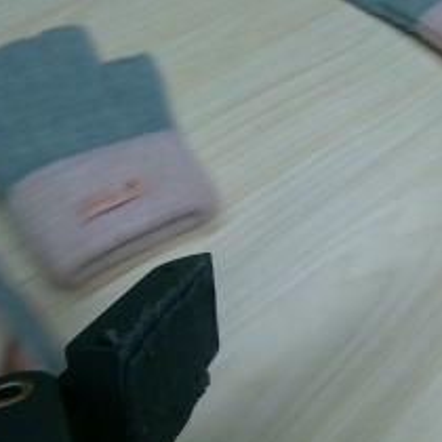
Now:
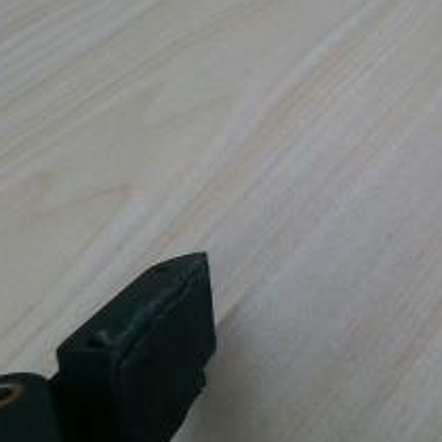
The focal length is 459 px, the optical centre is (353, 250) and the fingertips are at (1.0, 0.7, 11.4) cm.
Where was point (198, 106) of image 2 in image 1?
[425, 228]
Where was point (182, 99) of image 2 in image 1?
[415, 222]
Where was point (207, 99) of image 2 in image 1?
[430, 224]
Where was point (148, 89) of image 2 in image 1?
[395, 210]
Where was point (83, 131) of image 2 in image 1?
[364, 231]
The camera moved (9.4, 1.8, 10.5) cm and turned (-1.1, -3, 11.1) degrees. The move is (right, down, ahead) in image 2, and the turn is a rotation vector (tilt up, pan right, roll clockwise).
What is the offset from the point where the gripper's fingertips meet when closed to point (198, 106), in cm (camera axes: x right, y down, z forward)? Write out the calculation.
Match in image 1: (425, 228)
Lens distortion: small
Without the rotation = (425, 228) rotated by (1.1, 3, -11.1) degrees = (443, 203)
Disparity in x = 443 - 198 = 245 px
Pixels from centre = 443 - 353 = 90 px
Depth = (focal length * move right - pixels from centre * move ahead) / disparity = (459 * 9.4 - 90 * 10.5) / 245 = (4314.6 - 945) / 245 = 3369.6 / 245 = 13.8 cm
Right of the camera = (x - centre x) * depth / focal length = (198 - 353) * 13.8 / 459 = -4.7 cm
Down from the camera = (y - centre y) * depth / focal length = (106 - 250) * 13.8 / 459 = -4.3 cm
Offset = (right, down, depth) - fingertips = (-4.7, -4.3, 13.8) - (1.0, 0.7, 11.4) = (-5.7, -5.0, 2.4) cm
Between the fingers? no
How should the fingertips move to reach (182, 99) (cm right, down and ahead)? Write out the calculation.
Match in image 1: (415, 222)
Lens distortion: small
Without the rotation = (415, 222) rotated by (1.1, 3, -11.1) degrees = (432, 199)
Disparity in x = 432 - 182 = 250 px
Pixels from centre = 432 - 353 = 79 px
Depth = (focal length * move right - pixels from centre * move ahead) / disparity = (459 * 9.4 - 79 * 10.5) / 250 = (4314.6 - 829.5) / 250 = 3485.1 / 250 = 13.9 cm
Right of the camera = (x - centre x) * depth / focal length = (182 - 353) * 13.9 / 459 = -5.2 cm
Down from the camera = (y - centre y) * depth / focal length = (99 - 250) * 13.9 / 459 = -4.6 cm
Offset = (right, down, depth) - fingertips = (-5.2, -4.6, 13.9) - (1.0, 0.7, 11.4) = (-6.2, -5.3, 2.5) cm
Between the fingers? no
